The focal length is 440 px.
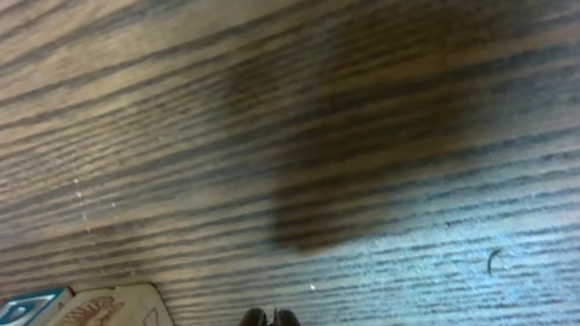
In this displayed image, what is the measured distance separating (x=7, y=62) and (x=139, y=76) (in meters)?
0.04

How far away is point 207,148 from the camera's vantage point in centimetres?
10.4

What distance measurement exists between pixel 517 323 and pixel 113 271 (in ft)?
0.36

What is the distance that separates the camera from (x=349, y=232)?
104 millimetres

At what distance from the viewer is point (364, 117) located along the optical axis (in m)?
0.09

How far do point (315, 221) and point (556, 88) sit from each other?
56 millimetres

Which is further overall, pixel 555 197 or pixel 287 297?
pixel 287 297

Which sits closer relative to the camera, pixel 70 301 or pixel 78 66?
pixel 78 66

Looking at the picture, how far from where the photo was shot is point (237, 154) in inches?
4.05

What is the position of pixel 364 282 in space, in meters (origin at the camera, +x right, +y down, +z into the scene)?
(0.018, 0.030, 0.109)

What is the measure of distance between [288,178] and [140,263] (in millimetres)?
54

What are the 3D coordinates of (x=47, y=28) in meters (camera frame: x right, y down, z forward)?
(-0.058, -0.032, 0.102)

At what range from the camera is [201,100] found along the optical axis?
3.93 inches

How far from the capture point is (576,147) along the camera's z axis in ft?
0.28

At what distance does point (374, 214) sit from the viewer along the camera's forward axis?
0.331 feet

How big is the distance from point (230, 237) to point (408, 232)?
0.04 metres

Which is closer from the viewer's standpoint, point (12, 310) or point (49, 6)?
point (49, 6)

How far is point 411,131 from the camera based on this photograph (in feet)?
0.30

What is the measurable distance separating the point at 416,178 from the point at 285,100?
3.3 centimetres

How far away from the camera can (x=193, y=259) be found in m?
0.12

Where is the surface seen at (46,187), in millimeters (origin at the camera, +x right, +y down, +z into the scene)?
(-69, 7, 120)
